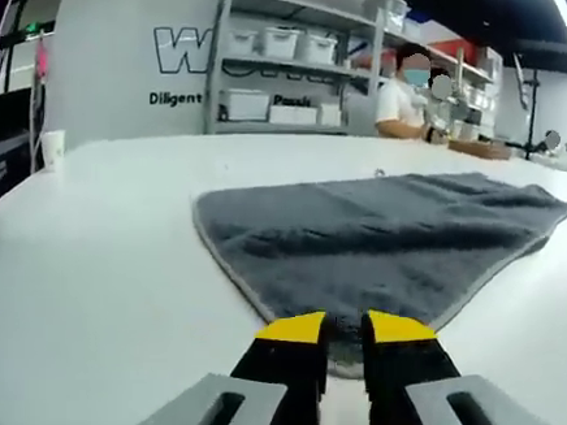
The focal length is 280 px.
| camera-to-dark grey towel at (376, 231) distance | 0.24m |
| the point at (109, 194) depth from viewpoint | 0.37m |
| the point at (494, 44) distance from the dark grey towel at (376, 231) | 6.01m |
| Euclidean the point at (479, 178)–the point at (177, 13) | 2.79m |
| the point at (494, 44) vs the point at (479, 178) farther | The point at (494, 44) |
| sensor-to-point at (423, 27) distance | 3.12m |
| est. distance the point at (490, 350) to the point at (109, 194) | 0.48m |
